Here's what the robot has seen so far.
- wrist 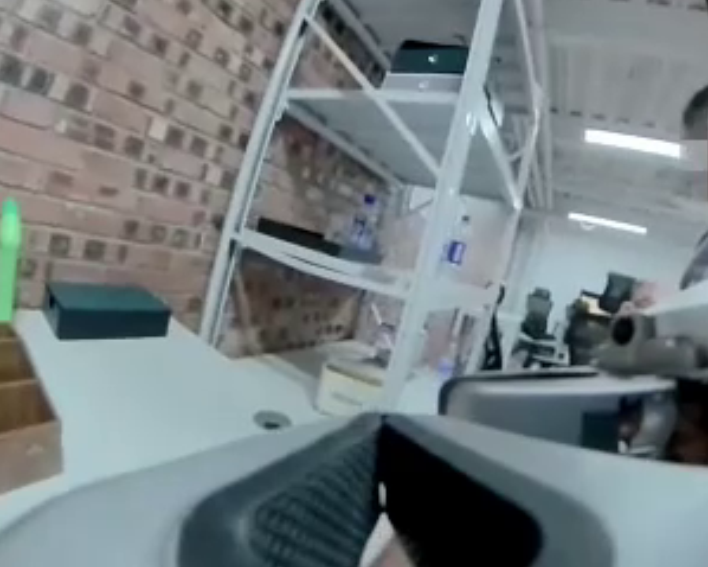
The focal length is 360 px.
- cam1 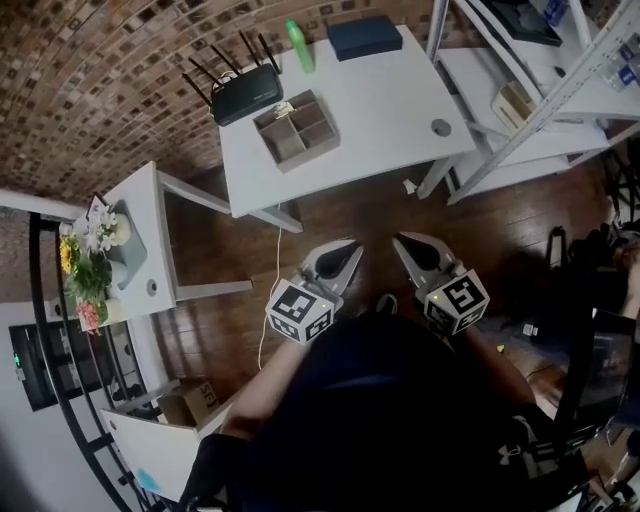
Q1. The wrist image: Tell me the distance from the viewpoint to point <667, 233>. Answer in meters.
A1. Looks like 4.08 metres.

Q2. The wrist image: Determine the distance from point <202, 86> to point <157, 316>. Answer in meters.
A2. Approximately 0.57 metres.

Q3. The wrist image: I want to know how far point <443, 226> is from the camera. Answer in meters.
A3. The camera is 0.65 metres from point <443, 226>.

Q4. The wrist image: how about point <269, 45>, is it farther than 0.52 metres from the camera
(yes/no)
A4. Yes

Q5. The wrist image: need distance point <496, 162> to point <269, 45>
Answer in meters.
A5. 0.74 metres

